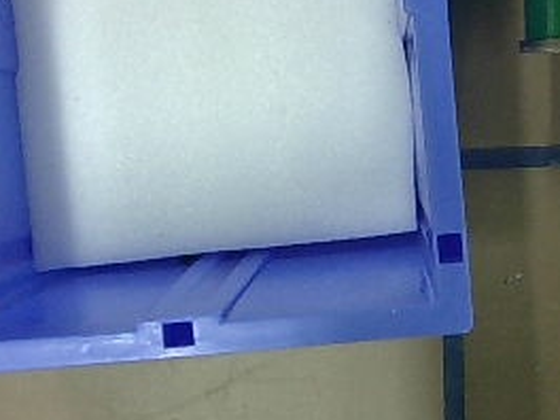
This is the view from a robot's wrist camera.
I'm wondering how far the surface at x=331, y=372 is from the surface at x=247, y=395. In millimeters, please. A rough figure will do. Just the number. 43
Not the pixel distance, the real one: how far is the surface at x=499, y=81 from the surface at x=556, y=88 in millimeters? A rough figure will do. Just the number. 27
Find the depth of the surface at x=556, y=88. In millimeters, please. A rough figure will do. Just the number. 450
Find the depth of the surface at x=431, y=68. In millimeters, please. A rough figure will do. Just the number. 326
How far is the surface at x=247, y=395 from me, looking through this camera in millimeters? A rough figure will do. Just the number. 487
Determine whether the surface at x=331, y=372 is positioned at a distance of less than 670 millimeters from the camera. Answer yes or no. yes
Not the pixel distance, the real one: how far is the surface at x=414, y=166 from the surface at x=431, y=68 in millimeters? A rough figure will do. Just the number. 101
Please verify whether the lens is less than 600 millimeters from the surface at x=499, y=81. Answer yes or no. yes
